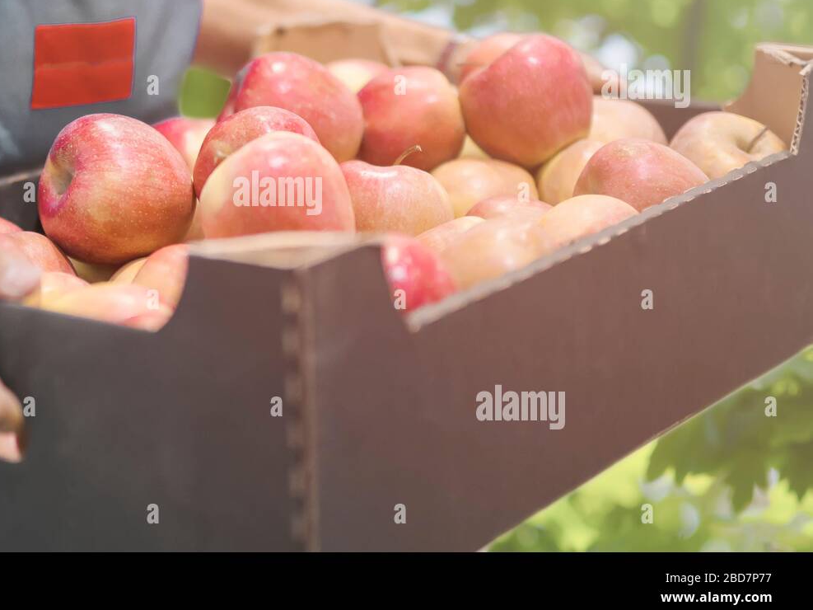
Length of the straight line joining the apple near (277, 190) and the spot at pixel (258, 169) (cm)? 1.5
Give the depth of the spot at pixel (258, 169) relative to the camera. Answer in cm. 100.5
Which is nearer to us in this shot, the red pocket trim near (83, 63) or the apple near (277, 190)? apple
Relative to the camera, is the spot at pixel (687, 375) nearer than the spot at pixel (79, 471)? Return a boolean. False
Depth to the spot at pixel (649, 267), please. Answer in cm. 101.5
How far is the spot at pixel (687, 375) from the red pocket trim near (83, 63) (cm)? 43.5
